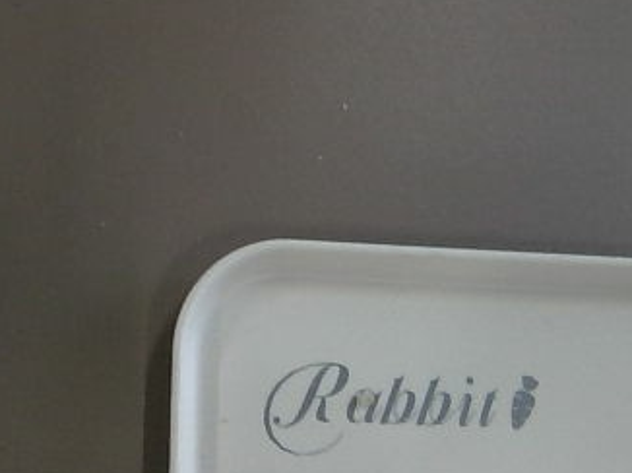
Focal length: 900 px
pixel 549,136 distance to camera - 32.2 centimeters
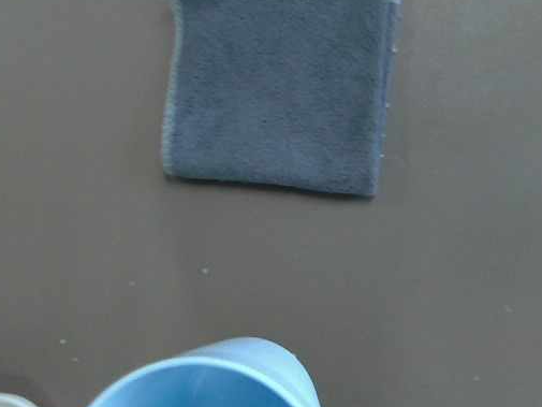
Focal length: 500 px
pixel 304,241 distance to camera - 28.0 centimeters
